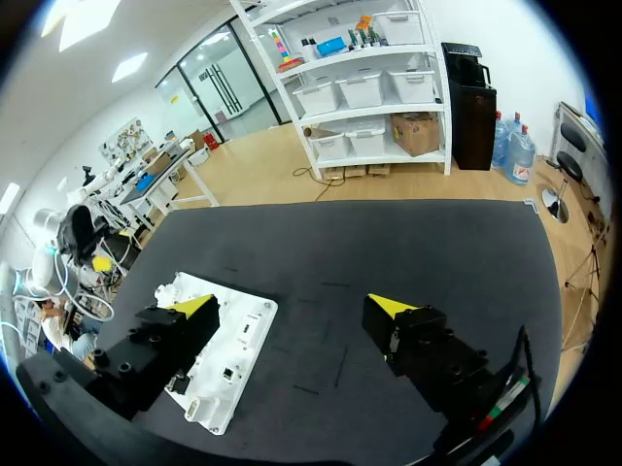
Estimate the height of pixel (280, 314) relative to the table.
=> 0.00m.
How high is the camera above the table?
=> 0.27m.
